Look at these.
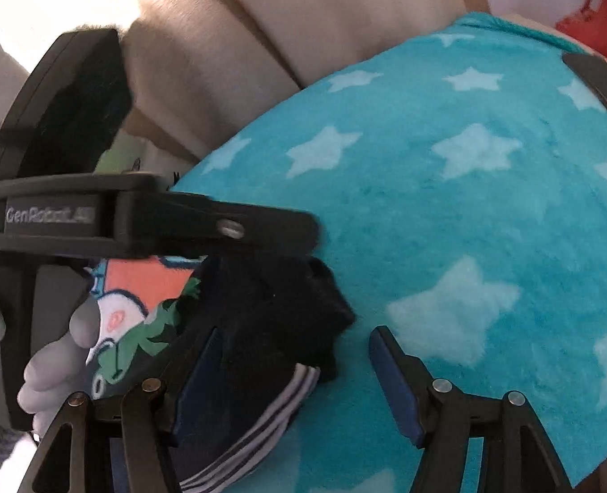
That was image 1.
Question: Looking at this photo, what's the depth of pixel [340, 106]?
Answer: It's 0.227 meters away.

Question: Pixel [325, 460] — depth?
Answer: 0.103 meters from the camera.

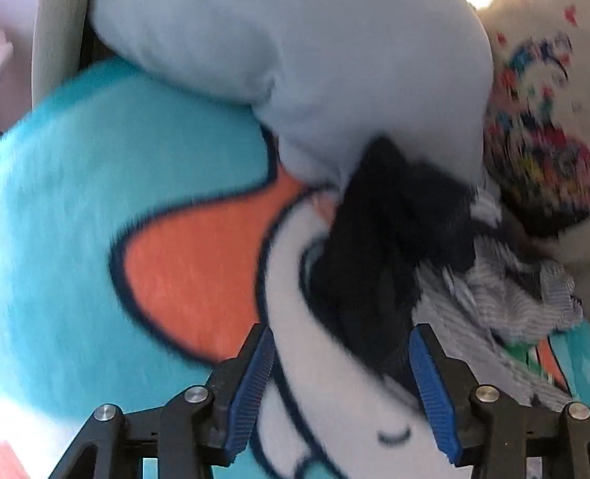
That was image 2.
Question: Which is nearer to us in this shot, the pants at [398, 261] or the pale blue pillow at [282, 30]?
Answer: The pale blue pillow is the nearer one.

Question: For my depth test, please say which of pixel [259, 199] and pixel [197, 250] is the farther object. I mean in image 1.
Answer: Pixel [259, 199] is the more distant one.

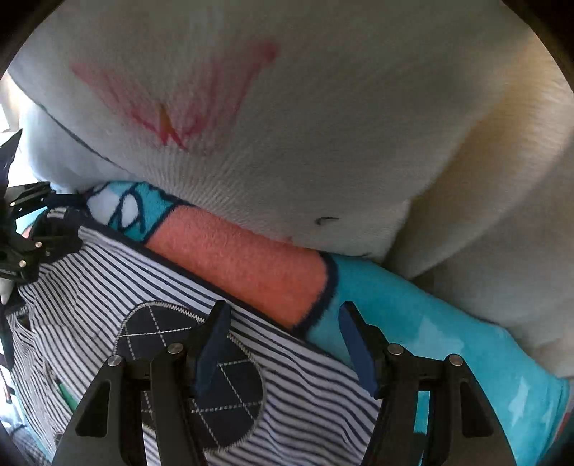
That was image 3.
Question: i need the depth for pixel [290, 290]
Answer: I'd estimate 0.128 meters.

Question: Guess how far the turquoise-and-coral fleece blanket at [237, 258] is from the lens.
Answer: I'd say 0.139 meters.

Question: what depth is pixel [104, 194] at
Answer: Roughly 0.180 meters.

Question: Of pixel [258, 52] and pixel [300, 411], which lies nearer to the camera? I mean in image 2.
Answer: Pixel [300, 411] sits closer.

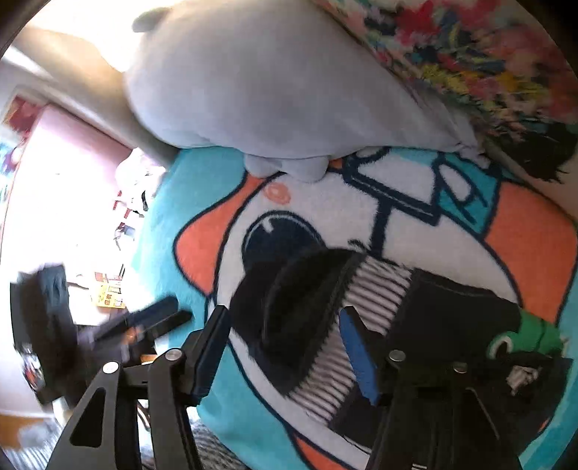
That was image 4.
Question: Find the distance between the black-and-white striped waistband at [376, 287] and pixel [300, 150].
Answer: Straight line: 0.140 meters.

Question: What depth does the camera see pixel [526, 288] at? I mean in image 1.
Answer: Maybe 0.097 meters.

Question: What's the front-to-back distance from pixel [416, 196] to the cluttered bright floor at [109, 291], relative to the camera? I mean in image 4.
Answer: By about 1.139 meters.

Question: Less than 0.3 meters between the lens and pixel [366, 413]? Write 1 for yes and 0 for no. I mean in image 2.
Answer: 1

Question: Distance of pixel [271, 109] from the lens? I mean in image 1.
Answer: Depth: 0.282 meters.

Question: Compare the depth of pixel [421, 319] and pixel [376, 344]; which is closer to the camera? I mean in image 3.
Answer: Pixel [376, 344] is closer to the camera.

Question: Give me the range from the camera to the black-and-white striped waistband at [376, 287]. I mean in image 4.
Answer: Looks like 0.147 meters.

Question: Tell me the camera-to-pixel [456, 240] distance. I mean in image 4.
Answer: About 0.157 meters.

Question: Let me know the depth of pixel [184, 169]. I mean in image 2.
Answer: 0.200 meters or so.

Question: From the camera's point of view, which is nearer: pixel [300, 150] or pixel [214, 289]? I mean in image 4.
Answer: Pretty sure it's pixel [300, 150].

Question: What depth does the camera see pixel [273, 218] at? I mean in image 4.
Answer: Depth: 0.240 meters.

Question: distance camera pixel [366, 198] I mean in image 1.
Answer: About 0.167 meters.

